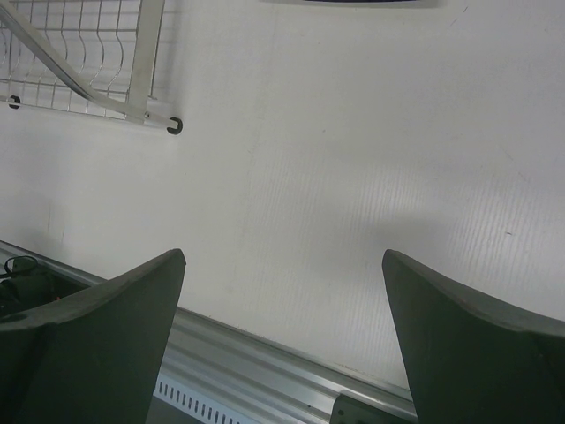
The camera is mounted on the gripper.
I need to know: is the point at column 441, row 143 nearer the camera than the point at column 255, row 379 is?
yes
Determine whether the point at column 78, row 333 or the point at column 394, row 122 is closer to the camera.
The nearer one is the point at column 78, row 333.
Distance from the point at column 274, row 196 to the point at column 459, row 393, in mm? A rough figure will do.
Looks like 345 mm.
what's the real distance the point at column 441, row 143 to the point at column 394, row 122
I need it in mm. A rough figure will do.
Best guess: 53 mm.
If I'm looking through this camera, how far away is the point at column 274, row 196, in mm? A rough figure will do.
Estimated at 419 mm.
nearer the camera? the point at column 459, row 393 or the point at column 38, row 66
Closer: the point at column 459, row 393
